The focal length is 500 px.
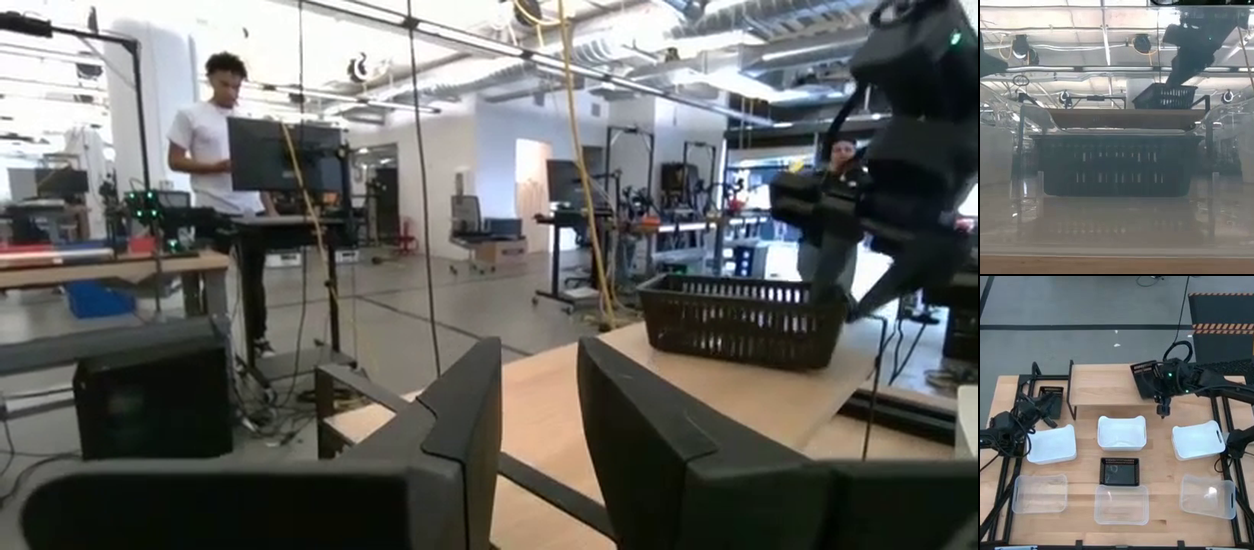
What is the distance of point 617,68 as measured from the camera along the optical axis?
5.322 m

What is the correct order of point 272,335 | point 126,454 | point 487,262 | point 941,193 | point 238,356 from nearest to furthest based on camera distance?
1. point 941,193
2. point 126,454
3. point 238,356
4. point 272,335
5. point 487,262

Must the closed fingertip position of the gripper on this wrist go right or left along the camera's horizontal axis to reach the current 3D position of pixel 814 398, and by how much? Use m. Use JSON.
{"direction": "right", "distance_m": 0.203}

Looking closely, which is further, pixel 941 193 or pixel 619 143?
pixel 619 143

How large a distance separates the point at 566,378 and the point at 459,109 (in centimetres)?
628.3

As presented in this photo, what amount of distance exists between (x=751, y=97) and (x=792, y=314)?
5.694 meters

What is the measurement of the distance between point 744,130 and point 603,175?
157.4 centimetres

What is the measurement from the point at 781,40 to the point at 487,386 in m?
5.723

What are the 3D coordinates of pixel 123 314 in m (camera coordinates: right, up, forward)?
(-2.794, -0.257, 3.695)

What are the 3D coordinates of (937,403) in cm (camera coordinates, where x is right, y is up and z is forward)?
(57.7, -16.1, 63.5)

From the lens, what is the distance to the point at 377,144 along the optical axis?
600.1 centimetres

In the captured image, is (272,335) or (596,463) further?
(272,335)

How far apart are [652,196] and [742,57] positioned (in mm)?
1556

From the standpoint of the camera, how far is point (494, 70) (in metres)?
5.662

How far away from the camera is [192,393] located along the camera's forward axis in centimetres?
202.5

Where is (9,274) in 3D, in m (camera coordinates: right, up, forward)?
(-1.781, 0.021, 1.804)

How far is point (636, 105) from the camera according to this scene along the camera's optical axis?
5.491 m

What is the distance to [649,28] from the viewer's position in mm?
4447

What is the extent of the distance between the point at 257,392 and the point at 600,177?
370.6 centimetres

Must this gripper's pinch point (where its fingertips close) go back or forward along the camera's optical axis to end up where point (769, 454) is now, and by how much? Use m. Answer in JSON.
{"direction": "back", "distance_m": 0.051}

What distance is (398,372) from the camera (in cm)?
316.6

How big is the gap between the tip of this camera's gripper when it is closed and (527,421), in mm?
188

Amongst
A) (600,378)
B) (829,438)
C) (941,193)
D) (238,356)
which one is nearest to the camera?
(600,378)

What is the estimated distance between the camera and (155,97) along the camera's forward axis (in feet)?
12.383

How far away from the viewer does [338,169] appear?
2783 mm

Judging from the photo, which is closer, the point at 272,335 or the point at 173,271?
the point at 173,271

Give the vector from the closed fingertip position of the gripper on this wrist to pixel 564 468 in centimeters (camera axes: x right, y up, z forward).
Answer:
(2.4, -7.1, 12.6)
